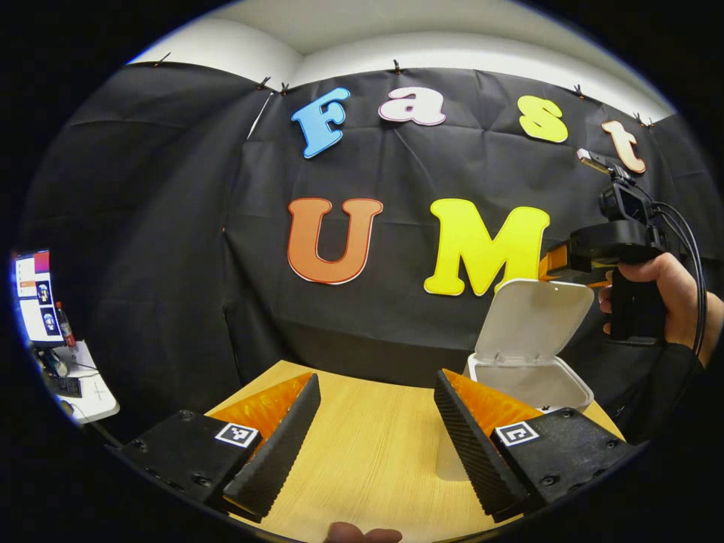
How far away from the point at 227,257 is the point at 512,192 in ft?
3.156

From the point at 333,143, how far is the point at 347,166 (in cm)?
11.9

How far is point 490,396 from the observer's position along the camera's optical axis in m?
0.096

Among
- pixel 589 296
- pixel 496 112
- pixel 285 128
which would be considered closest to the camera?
pixel 589 296

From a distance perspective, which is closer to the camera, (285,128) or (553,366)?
(553,366)

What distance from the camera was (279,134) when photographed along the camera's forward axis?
0.733 meters

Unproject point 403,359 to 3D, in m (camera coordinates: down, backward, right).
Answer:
(0.302, -0.678, 0.121)

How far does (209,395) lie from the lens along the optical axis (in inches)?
26.84

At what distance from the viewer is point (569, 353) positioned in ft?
1.639

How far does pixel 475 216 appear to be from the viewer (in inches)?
23.87

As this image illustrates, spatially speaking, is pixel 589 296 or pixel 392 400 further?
pixel 392 400

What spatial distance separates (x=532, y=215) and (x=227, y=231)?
0.990 m

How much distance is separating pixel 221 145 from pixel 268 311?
69.8 centimetres

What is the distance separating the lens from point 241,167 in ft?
2.409

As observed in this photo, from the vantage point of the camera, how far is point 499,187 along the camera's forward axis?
0.578 metres

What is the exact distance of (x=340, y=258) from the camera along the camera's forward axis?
721 mm

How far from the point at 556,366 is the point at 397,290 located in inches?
18.65

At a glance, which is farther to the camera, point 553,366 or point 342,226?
point 342,226

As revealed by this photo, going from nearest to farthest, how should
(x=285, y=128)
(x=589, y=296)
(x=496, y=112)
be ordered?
(x=589, y=296)
(x=496, y=112)
(x=285, y=128)

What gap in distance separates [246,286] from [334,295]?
13.08 inches

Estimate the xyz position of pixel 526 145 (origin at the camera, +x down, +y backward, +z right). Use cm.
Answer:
(-46.7, -53.5, 50.8)

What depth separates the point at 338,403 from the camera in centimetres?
57.8

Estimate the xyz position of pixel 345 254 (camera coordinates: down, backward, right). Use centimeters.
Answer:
(-5.7, -71.5, -4.9)
